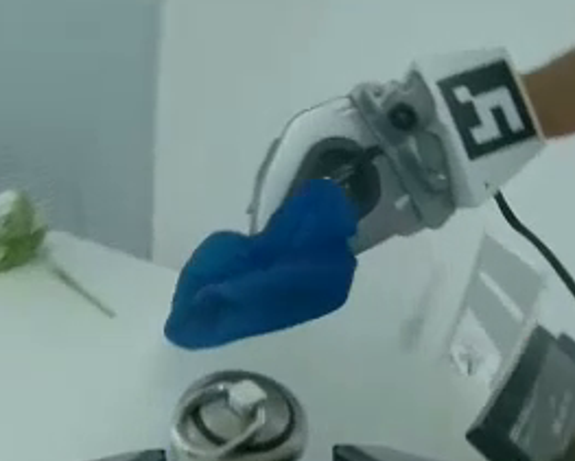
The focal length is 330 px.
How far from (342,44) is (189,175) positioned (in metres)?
0.648

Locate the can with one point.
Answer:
[237, 444]

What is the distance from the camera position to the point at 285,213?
180 millimetres

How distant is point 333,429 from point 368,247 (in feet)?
0.553

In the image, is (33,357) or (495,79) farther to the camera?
(33,357)

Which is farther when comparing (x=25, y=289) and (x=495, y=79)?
(x=25, y=289)

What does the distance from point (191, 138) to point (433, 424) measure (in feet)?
3.525

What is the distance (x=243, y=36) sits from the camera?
1008 mm

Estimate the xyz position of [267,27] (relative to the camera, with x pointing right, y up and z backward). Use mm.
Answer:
(-48, 647, -988)

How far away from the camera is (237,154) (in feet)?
3.513

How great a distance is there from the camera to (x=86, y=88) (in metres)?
0.835

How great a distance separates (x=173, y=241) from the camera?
119.5cm

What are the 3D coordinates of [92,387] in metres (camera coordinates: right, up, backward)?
(-0.170, -0.136, -0.237)

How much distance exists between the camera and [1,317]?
0.939ft

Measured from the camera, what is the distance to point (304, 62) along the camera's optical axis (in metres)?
0.979

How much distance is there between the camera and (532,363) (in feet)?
0.564

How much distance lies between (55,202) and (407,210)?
958mm
